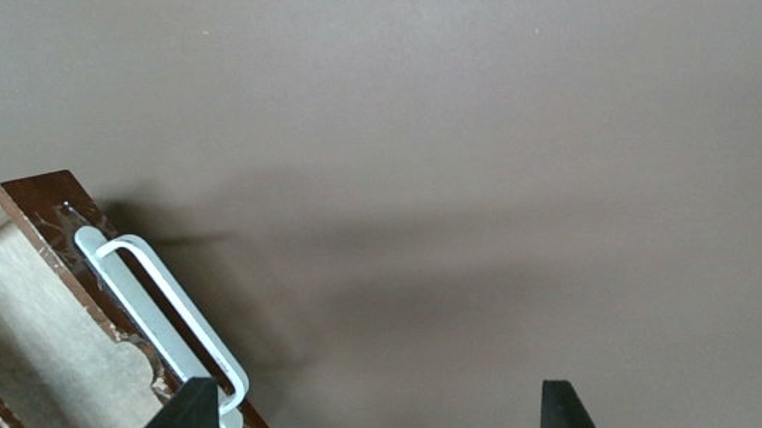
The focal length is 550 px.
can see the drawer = yes
